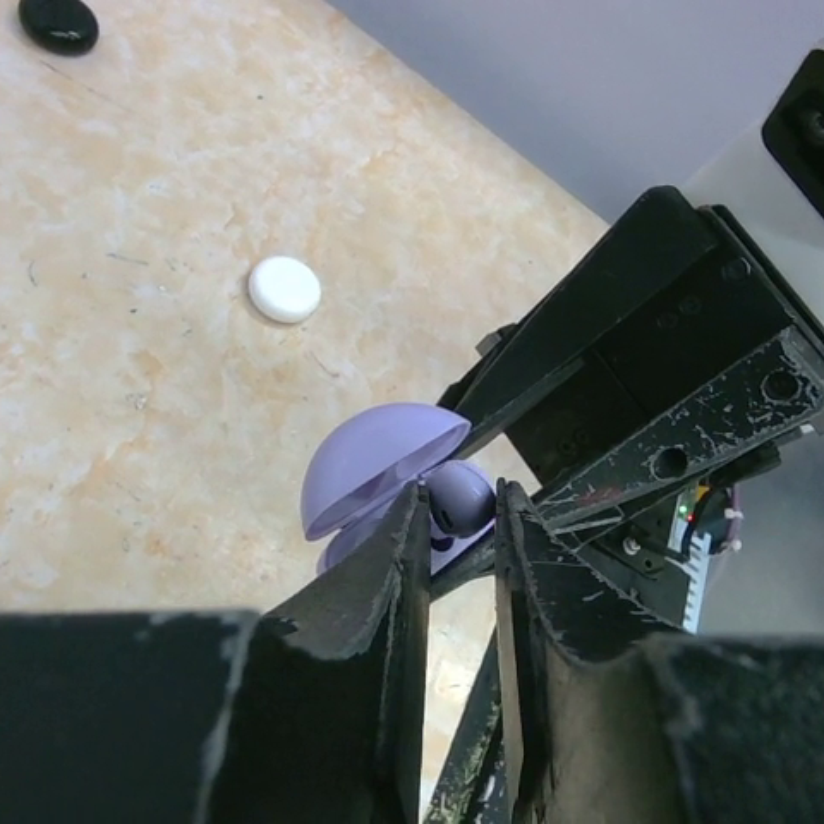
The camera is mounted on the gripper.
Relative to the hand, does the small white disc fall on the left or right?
left
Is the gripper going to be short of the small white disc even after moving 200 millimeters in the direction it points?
yes
